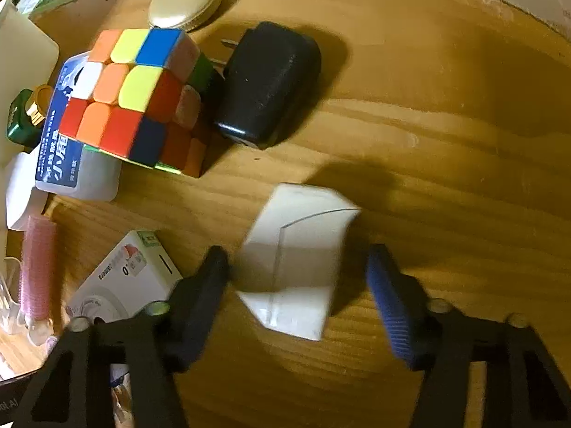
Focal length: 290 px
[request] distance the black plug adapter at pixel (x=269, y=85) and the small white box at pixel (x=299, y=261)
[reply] 7.3 centimetres
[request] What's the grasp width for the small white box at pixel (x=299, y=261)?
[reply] 3.9 centimetres
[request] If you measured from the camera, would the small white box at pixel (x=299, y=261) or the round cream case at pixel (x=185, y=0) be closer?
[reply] the small white box
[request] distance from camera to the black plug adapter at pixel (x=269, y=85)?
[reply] 11.8 centimetres
